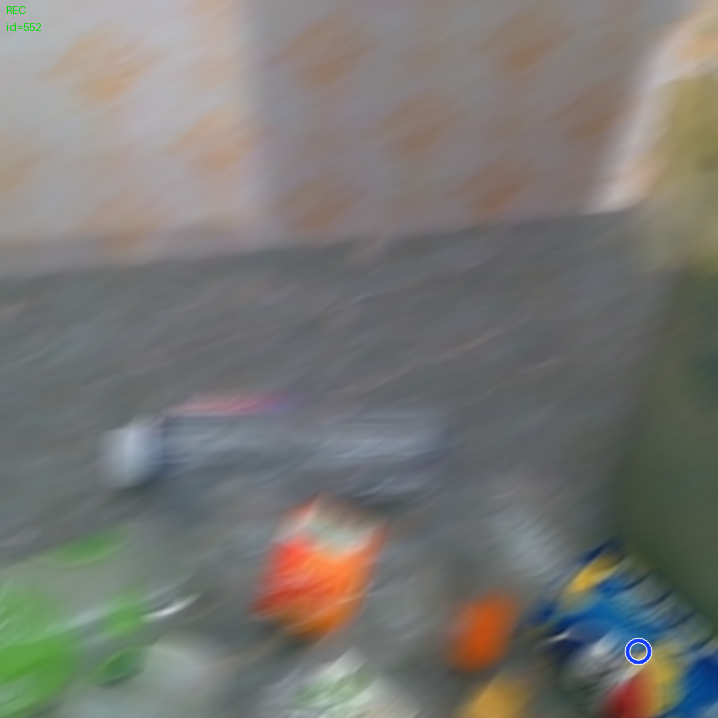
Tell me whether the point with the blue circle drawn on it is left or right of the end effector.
right

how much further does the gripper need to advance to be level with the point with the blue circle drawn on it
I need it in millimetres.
197

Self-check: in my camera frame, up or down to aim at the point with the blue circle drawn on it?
down

